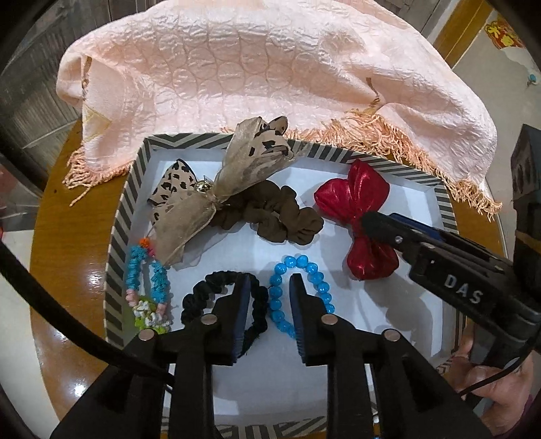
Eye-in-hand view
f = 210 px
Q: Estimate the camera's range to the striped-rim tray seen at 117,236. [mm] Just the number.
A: 113
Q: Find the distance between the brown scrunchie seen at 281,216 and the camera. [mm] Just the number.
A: 137
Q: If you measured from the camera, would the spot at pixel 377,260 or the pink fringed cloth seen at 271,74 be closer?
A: spot at pixel 377,260
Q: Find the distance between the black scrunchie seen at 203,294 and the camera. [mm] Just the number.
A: 132
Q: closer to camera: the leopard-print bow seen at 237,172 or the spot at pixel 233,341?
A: spot at pixel 233,341
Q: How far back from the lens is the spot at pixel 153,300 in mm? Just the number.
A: 124
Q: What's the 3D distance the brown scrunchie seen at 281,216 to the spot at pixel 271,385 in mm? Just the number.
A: 131
